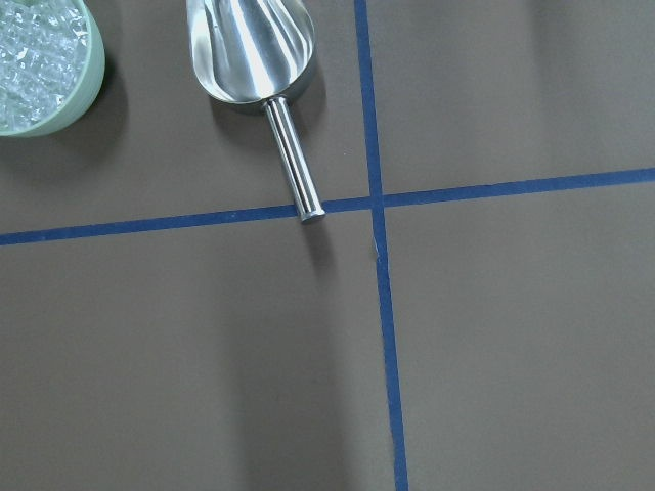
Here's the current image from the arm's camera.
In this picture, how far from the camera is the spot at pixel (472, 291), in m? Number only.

0.365

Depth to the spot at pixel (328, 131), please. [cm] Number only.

38.3

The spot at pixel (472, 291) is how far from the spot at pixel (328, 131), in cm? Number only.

17.0

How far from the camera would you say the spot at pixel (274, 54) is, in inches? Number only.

14.5

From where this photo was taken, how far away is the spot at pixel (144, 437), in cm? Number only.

38.9

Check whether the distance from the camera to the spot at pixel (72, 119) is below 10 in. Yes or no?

no

